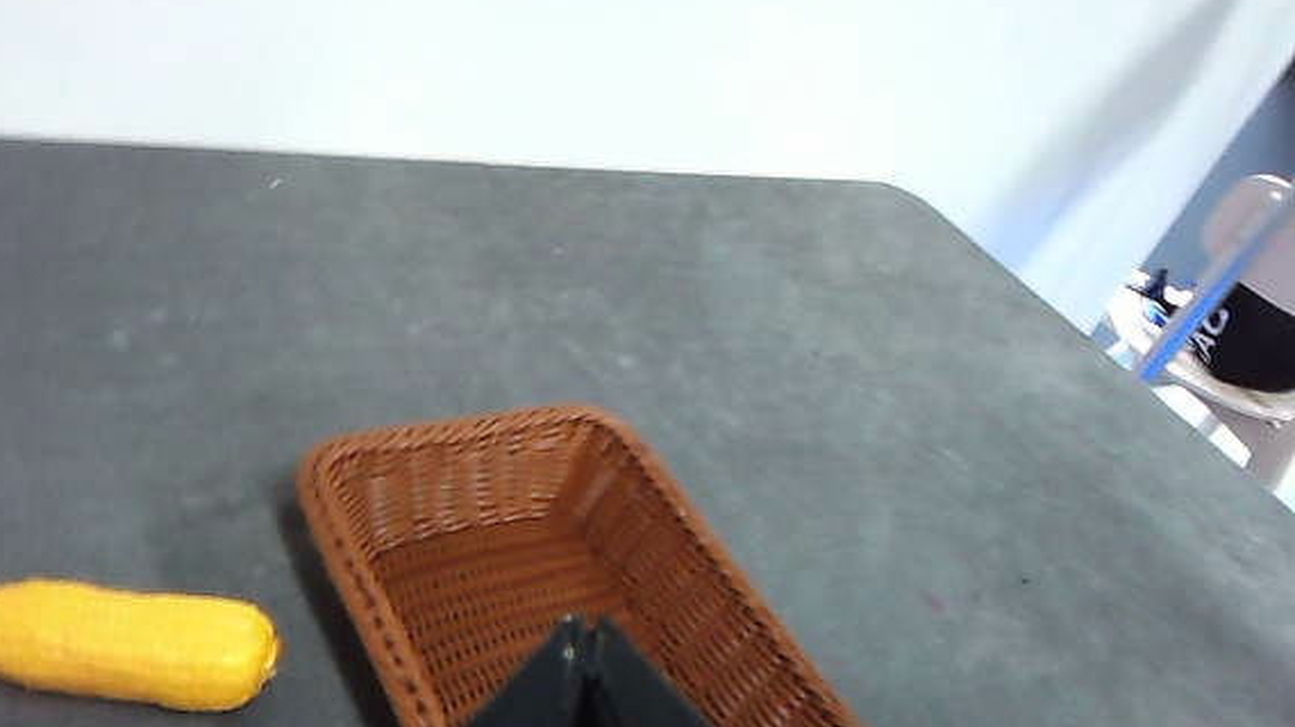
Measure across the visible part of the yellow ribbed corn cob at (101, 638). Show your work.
Actual size ≈ 4.3 cm
Endpoints: (95, 696), (107, 589)
Apparent size = √((107 − 95)² + (696 − 589)²) = 108 px
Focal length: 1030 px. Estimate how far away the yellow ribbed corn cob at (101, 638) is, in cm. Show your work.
Distance = focal length × actual size ÷ apparent size = 1030 × 4.3 ÷ 108 = 41.0 cm
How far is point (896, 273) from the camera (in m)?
1.019
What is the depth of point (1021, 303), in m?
1.061
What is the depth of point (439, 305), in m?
0.732
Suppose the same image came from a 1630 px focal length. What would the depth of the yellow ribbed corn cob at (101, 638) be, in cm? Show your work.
Distance = focal length × actual size ÷ apparent size = 1630 × 4.3 ÷ 108 = 64.9 cm
